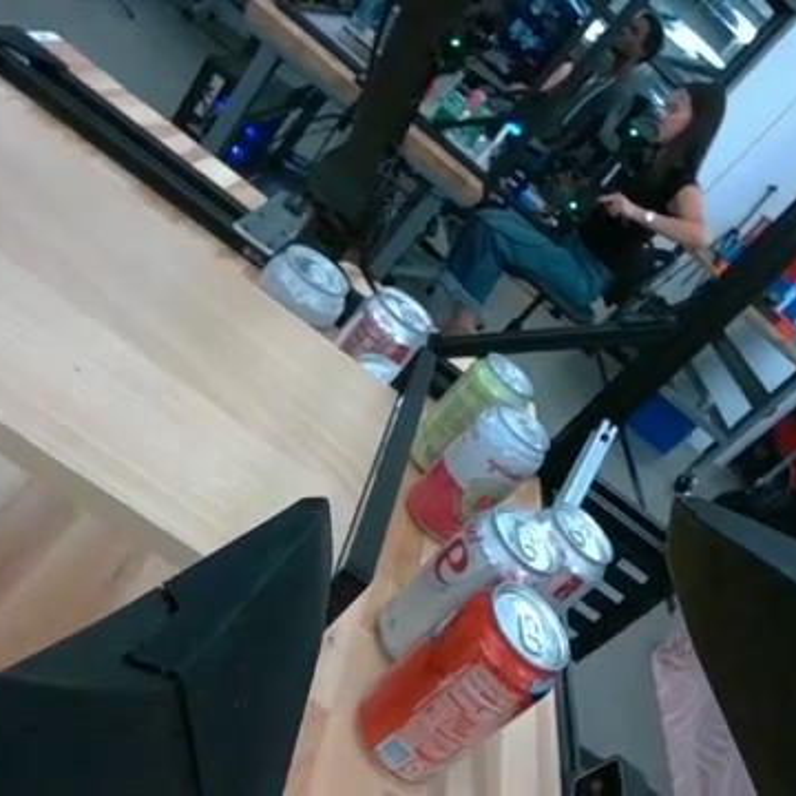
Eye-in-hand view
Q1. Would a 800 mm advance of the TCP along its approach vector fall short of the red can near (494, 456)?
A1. No.

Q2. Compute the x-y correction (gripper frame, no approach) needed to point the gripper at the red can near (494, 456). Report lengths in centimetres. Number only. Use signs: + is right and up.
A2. 3.5, -16.7

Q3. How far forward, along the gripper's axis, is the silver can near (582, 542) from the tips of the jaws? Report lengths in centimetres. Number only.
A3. 31.0

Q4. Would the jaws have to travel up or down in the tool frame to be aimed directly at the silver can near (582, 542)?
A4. down

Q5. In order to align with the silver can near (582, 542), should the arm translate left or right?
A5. right

